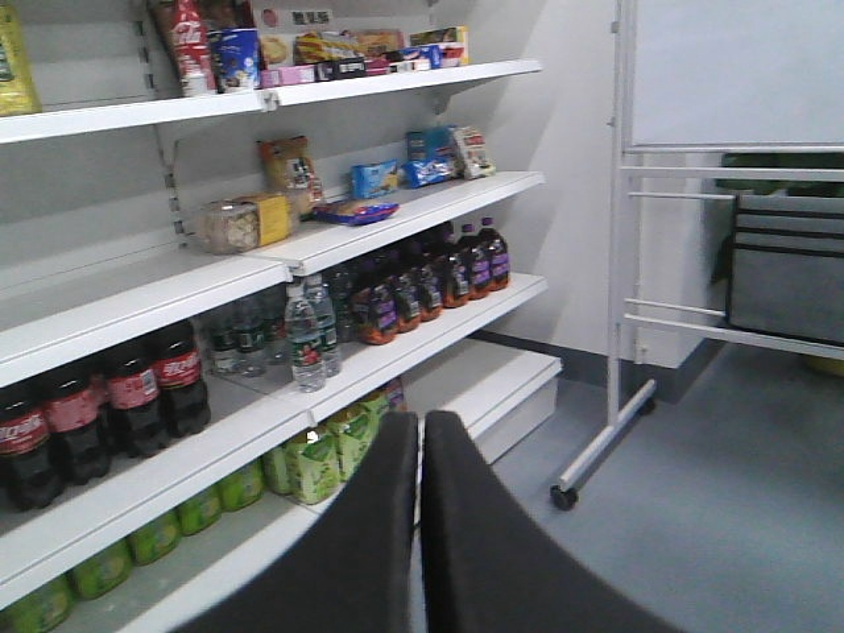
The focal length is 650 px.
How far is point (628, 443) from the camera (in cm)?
179.1
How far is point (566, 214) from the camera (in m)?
2.000
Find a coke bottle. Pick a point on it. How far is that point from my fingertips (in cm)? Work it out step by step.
Where the fingertips would meet: pixel (419, 459), depth: about 12.0 cm
Coke bottle: pixel (177, 363), depth: about 115.6 cm
Forward = object depth - fingertip depth = 115.6 - 12.0 = 103.6 cm
Right of the fingertips: about -42.5 cm
Down from the fingertips: about 8.8 cm
Distance = sqrt(forward^2 + right^2 + down^2) = sqrt(103.6^2 + (-42.5)^2 + 8.8^2) = 112.3 cm
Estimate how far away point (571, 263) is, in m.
2.038
